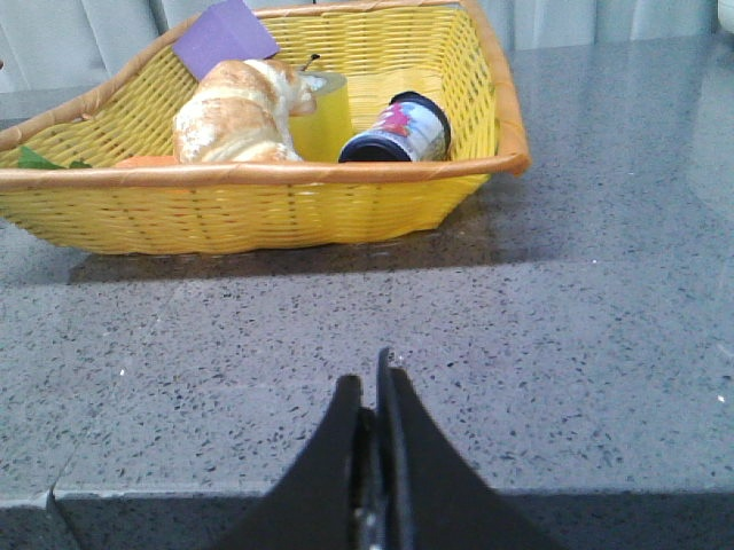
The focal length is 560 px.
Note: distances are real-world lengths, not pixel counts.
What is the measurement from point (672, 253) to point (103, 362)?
10.59 inches

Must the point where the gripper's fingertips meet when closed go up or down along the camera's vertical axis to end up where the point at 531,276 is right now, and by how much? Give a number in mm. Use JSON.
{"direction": "up", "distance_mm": 25}

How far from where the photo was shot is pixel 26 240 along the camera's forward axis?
358mm

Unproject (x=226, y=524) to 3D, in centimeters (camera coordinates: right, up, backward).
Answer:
(-4.5, -8.7, -18.8)

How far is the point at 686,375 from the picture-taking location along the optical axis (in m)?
0.208

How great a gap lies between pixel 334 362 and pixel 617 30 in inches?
25.32

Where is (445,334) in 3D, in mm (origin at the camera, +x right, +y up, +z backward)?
(35, -31, -240)

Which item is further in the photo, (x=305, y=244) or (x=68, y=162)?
(x=68, y=162)

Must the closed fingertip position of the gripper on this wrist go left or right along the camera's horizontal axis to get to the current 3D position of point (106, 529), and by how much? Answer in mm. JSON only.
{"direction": "left", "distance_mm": 90}

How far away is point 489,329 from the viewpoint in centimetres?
24.1

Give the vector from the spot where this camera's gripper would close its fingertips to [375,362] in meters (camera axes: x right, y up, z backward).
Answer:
(0.002, -0.009, -0.113)

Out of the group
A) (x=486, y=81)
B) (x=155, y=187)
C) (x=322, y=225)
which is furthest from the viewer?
(x=486, y=81)

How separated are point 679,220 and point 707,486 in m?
0.174

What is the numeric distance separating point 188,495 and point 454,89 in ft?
1.180

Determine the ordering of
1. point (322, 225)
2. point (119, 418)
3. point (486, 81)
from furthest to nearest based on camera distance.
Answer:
point (486, 81)
point (322, 225)
point (119, 418)

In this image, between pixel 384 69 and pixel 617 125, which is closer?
pixel 617 125

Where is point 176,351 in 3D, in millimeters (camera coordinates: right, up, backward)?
(-82, -39, -248)

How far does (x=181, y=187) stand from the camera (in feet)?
0.850

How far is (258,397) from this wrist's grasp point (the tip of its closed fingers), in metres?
0.113

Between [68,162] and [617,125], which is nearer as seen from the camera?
[68,162]

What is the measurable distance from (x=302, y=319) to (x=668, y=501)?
0.510ft

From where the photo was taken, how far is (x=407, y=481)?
0.075 meters

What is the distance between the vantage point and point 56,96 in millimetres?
705

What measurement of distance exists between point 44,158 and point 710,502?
0.364 m

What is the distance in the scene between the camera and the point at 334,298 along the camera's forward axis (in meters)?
0.271

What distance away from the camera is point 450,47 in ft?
1.747

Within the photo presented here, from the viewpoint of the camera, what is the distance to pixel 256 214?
28.0cm
